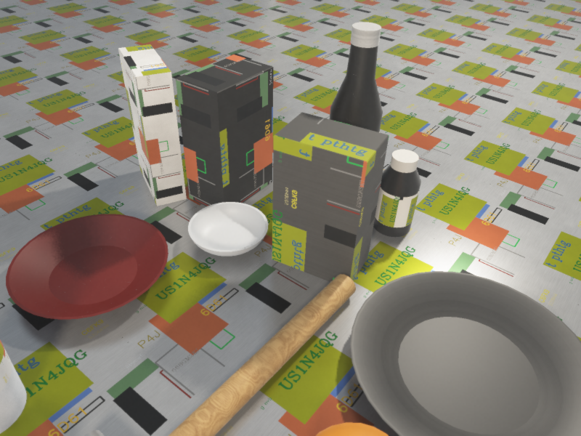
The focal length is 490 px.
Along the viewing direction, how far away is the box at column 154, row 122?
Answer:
22.5 inches
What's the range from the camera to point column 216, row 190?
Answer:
24.1 inches
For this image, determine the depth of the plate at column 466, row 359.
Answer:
18.1 inches
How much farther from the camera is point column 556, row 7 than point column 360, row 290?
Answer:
37.4 inches
